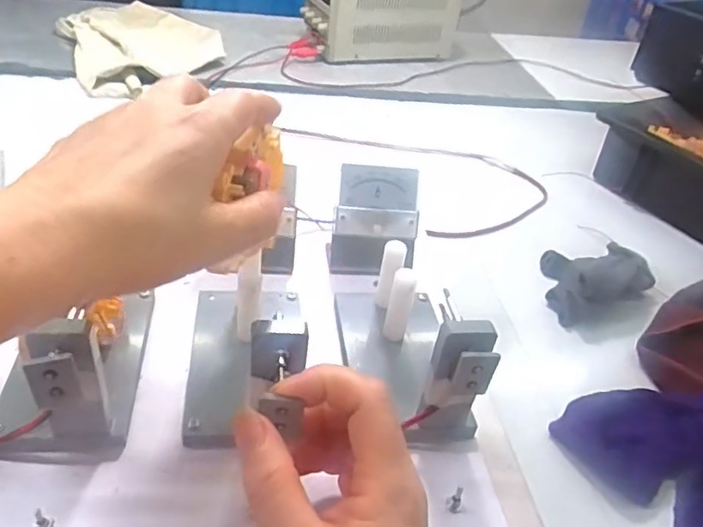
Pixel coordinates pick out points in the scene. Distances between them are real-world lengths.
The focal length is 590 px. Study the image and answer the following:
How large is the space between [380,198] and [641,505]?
0.28 m

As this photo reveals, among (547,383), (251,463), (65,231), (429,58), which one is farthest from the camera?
(429,58)

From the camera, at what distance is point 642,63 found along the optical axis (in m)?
0.83

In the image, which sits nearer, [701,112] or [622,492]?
[622,492]

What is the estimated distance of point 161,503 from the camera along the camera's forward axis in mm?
290

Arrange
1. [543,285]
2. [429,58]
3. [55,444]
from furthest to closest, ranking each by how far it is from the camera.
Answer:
[429,58]
[543,285]
[55,444]

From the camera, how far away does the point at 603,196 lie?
76.1 cm

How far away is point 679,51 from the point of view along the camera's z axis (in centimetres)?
78.7

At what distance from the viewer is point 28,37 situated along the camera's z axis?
3.385 ft

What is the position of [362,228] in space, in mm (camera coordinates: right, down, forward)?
(8, -26, 438)

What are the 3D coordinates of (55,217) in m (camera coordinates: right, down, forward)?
(-0.092, -0.014, 0.181)

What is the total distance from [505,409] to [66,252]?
0.37 metres

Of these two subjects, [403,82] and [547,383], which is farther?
[403,82]

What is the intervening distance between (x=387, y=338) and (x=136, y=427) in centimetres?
16.1

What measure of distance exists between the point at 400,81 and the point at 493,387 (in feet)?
2.21

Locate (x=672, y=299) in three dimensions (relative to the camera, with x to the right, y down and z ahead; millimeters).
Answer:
(318, 36, 587)

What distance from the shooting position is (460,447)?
338mm

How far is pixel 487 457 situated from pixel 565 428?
0.426 feet

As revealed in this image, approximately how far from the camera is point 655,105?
812mm

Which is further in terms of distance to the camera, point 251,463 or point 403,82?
point 403,82

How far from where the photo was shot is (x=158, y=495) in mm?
293

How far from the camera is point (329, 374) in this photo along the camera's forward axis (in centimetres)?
24.7

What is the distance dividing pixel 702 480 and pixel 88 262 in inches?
16.69
